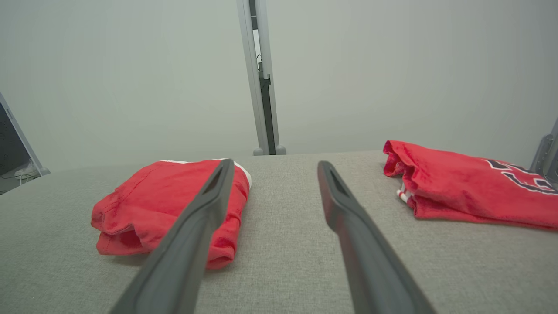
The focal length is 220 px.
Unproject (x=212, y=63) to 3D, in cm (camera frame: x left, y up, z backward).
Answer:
(21.6, 30.2, -70.2)

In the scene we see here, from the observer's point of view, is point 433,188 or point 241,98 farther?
point 241,98

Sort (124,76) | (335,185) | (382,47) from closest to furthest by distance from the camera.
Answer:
1. (335,185)
2. (382,47)
3. (124,76)

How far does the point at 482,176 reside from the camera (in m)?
0.267

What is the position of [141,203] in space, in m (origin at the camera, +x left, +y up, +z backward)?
(0.155, -0.055, -0.240)

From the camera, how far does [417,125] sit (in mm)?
747

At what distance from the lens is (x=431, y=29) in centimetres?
61.7

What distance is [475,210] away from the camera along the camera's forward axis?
23.9 centimetres

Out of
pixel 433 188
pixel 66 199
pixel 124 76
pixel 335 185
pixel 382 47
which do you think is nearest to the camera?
pixel 335 185

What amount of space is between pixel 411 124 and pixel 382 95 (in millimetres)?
155

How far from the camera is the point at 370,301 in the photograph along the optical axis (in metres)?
0.054

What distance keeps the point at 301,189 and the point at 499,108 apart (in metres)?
0.829

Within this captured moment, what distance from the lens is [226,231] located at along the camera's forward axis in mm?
217

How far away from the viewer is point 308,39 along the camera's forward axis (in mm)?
659

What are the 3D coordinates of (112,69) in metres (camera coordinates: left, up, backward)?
(0.581, 0.298, -0.737)

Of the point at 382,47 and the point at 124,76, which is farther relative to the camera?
the point at 124,76

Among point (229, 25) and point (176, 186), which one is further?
point (229, 25)

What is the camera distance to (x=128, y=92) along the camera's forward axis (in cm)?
76.8

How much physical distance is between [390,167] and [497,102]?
0.677 m

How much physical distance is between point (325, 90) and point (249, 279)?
0.645 meters

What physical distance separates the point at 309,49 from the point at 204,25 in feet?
1.093

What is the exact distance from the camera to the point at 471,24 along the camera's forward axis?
1.964 ft

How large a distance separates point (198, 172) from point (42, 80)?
98.3 centimetres
